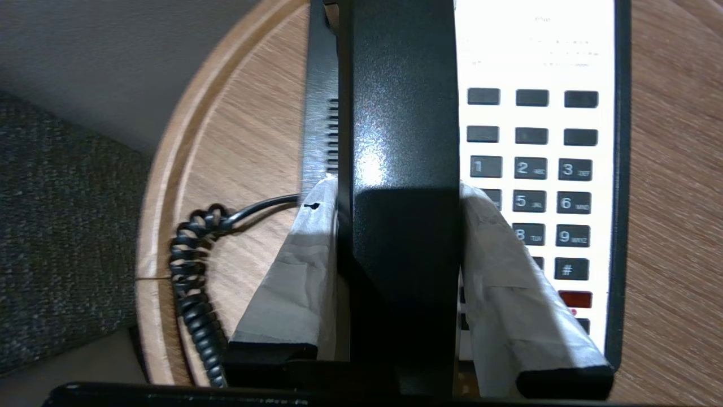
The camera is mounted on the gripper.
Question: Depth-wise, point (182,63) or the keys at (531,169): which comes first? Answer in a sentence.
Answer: Of the keys at (531,169) and point (182,63), the one nearer the lens is the keys at (531,169).

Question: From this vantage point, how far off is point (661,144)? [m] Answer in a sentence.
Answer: The camera is separated from point (661,144) by 0.211 meters.

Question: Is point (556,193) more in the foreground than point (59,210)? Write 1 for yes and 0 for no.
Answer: 1

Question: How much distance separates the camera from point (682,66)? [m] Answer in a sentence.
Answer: Point (682,66) appears at a camera distance of 0.216 meters.

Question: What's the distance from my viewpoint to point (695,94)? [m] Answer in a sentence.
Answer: From where the picture was taken, point (695,94) is about 0.214 meters away.

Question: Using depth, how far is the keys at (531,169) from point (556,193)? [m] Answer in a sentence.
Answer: The Euclidean distance from the keys at (531,169) to point (556,193) measures 0.016 meters.

